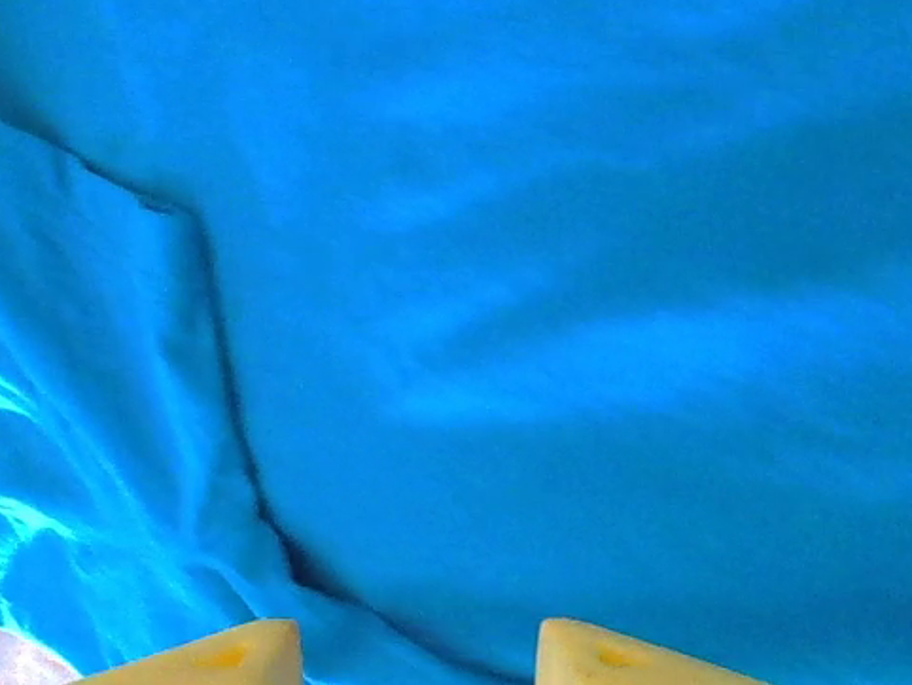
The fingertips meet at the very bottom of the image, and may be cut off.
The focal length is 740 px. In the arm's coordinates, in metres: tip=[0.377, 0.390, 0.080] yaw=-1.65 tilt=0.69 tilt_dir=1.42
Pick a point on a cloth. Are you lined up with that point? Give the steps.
Cloth: pixel (373, 657)
Going straight down, the gripper lands at: (601, 490)
Gap right in the picture ≈ -0.046 m
Gap up in the picture ≈ -0.060 m
Picture right, in the arm's axes = (cos(yaw), sin(yaw)) = (cos(-1.65), sin(-1.65)) = (-0.079, -0.997)
Picture up, in the arm's axes = (-sin(yaw), cos(yaw)) = (0.997, -0.079)
Move = gap right × picture right + gap up × picture up = -0.046 × (-0.079, -0.997) + (-0.060) × (0.997, -0.079) = (-0.056, 0.051) m
New position = tip + move = (0.377, 0.390) + (-0.056, 0.051) = (0.321, 0.441) m
Length of the move = √((-0.056)² + 0.051²) = 0.076 m
Lined up (within 0.02 m)? 0.076 ≥ 0.02, so no
